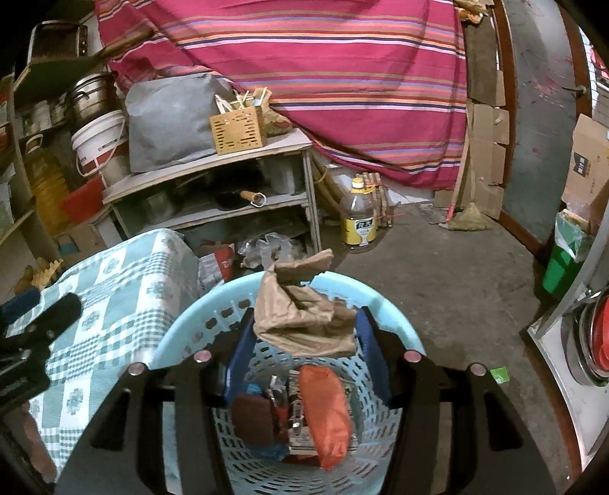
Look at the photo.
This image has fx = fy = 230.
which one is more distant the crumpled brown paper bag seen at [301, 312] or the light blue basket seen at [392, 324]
The light blue basket.
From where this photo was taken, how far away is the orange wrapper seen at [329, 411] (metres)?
0.237 metres.
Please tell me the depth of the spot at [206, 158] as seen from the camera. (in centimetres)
68.0 centimetres.
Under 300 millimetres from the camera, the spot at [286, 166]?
No.
